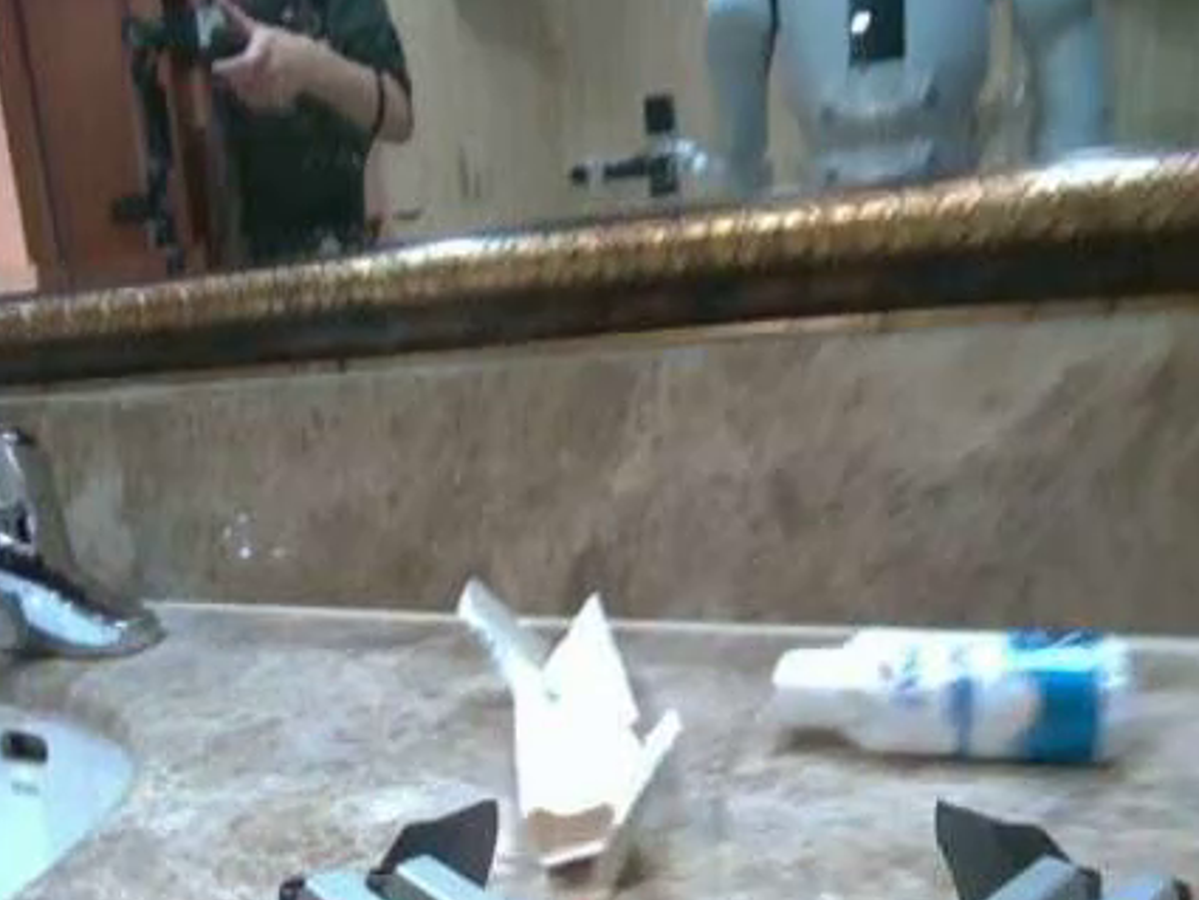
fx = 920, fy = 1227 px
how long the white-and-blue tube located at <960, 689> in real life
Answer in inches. The longest side of the white-and-blue tube located at <960, 689> is approximately 5.5 inches.
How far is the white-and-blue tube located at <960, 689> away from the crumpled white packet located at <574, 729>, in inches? Between the white-and-blue tube located at <960, 689> and the crumpled white packet located at <574, 729>, the distance is 6.2 inches.
